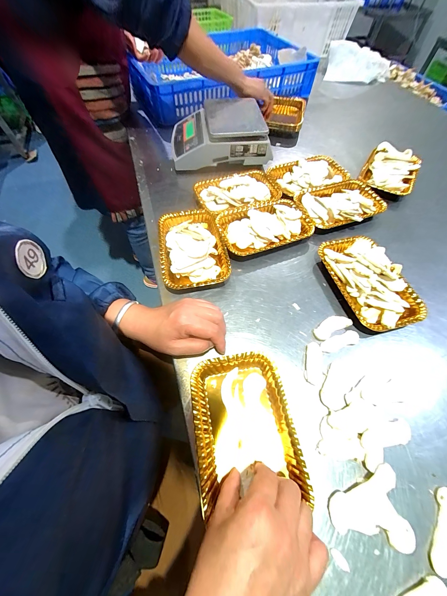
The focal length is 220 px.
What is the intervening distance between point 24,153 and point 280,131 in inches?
91.11

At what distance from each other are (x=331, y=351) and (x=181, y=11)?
70.8cm

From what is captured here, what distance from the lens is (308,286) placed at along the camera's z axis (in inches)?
16.31

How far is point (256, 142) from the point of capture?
0.53m

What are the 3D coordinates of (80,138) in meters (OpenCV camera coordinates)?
(-0.403, -0.450, 0.632)

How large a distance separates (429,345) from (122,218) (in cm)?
95.9

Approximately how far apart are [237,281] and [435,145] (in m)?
0.83

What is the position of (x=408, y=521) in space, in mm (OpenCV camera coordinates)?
(209, 254, 254)

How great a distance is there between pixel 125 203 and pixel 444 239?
916 millimetres

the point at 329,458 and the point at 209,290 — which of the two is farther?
the point at 209,290

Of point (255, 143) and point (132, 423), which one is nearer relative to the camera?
point (132, 423)

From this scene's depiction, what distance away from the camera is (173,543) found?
286 millimetres

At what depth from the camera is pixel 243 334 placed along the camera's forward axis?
362 mm

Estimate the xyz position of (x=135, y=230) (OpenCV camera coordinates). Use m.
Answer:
(-0.366, -0.280, 0.933)

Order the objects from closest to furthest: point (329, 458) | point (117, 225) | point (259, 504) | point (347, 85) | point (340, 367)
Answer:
point (259, 504) < point (329, 458) < point (340, 367) < point (347, 85) < point (117, 225)

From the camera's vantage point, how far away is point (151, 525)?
0.28 metres

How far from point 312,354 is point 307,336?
30 mm

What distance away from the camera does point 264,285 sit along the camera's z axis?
0.41 meters

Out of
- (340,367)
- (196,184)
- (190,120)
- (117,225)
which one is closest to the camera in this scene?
(340,367)

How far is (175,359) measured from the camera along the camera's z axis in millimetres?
344

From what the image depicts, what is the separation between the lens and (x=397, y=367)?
339mm

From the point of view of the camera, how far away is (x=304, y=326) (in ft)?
1.21

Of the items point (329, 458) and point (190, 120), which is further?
point (190, 120)
